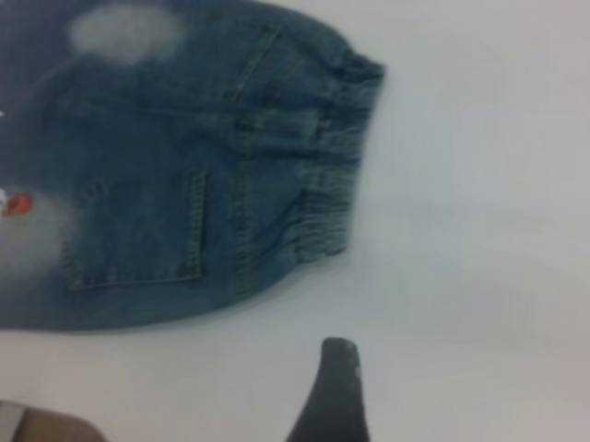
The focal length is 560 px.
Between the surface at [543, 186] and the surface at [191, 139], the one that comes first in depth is the surface at [543, 186].
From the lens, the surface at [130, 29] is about 65 centimeters away.
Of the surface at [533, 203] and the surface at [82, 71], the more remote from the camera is the surface at [82, 71].
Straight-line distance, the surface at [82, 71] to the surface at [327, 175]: 32 centimeters.
